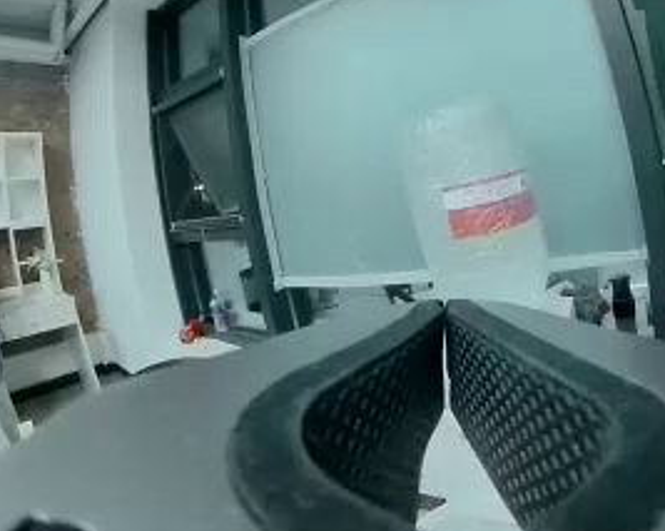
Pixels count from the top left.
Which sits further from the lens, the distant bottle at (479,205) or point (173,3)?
point (173,3)

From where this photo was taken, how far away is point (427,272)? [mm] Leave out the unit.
1477

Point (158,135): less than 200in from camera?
Yes.

